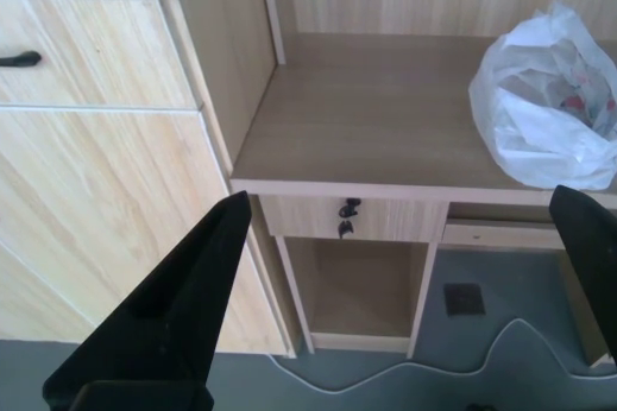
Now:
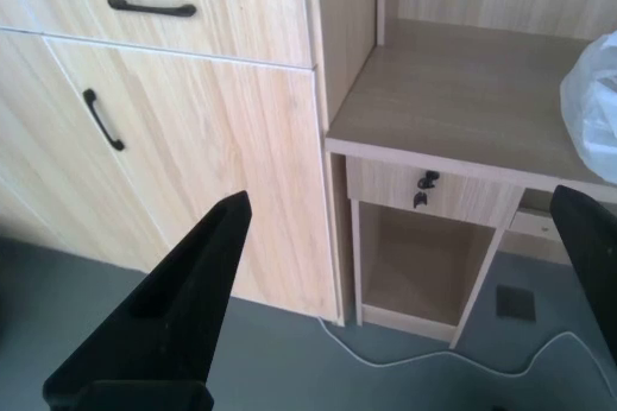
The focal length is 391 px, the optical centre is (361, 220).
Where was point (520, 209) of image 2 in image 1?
[449, 222]
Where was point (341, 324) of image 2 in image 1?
[293, 356]
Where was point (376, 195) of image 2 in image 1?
[299, 229]
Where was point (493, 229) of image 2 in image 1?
[426, 244]
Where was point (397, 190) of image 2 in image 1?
[320, 221]
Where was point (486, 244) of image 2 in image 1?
[423, 257]
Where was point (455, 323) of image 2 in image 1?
[408, 335]
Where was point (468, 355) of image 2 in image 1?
[427, 362]
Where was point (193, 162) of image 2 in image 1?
[85, 222]
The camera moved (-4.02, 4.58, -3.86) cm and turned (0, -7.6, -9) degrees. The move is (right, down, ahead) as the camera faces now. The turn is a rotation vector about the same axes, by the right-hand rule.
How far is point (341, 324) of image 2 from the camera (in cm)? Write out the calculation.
In image 1: (293, 356)
Lens distortion: small
With the camera's turn undone = (293, 356) rotated by (0, 7.6, 9) degrees = (325, 346)
Parallax in y = 346 − 324 = 22 px
Pixels from centre = 346 − 220 = 126 px
Depth = (focal length × move down − pixels from centre × move ahead) ÷ parallax = (391 × 4.58 − 126 × (-3.86)) ÷ 22 = (1790.78 − (-486.36)) ÷ 22 = 2277.14 ÷ 22 = 103.5 cm
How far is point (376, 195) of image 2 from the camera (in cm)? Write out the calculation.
In image 1: (299, 229)
Lens distortion: small
With the camera's turn undone = (299, 229) rotated by (0, 7.6, 9) degrees = (351, 223)
Parallax in y = 223 − 195 = 28 px
Pixels from centre = 223 − 220 = 3 px
Depth = (focal length × move down − pixels from centre × move ahead) ÷ parallax = (391 × 4.58 − 3 × (-3.86)) ÷ 28 = (1790.78 − (-11.58)) ÷ 28 = 1802.36 ÷ 28 = 64.4 cm
